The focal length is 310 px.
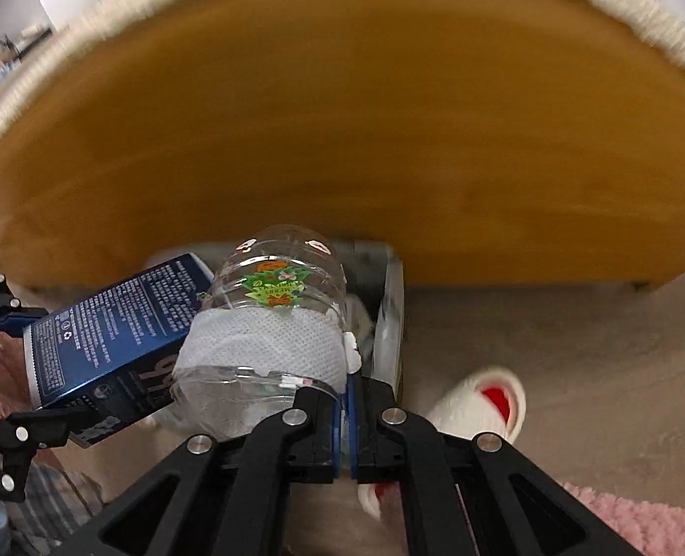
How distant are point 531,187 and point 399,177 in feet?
0.297

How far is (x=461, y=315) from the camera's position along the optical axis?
1.348ft

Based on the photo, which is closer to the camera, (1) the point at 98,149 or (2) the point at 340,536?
(1) the point at 98,149

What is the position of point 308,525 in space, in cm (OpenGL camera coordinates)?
(-4.3, -30.6, -28.2)

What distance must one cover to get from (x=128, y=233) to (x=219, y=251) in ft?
0.329

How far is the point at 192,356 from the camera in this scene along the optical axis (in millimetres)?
95

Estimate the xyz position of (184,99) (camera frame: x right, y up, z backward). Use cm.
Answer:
(-8.1, 9.1, -12.0)

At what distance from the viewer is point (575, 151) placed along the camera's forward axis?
130 millimetres

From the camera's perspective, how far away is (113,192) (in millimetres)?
182

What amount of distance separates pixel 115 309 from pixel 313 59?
0.541 ft

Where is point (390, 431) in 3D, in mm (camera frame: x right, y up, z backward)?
(13, -41, -74)

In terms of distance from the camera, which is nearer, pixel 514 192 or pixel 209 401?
pixel 209 401

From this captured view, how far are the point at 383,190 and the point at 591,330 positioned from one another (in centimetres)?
44.7

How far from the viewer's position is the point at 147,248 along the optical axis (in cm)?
26.5

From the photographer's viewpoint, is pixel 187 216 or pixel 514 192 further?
pixel 187 216

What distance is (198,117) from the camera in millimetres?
132

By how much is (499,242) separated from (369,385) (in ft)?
0.641

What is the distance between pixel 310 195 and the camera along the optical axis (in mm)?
194

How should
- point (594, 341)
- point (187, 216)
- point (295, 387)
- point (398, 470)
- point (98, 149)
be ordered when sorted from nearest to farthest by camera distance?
point (398, 470) < point (295, 387) < point (98, 149) < point (187, 216) < point (594, 341)

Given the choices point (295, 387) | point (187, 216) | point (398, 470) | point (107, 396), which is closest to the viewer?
point (398, 470)

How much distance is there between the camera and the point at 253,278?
0.377ft

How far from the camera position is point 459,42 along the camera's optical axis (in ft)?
0.298

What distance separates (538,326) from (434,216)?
316mm
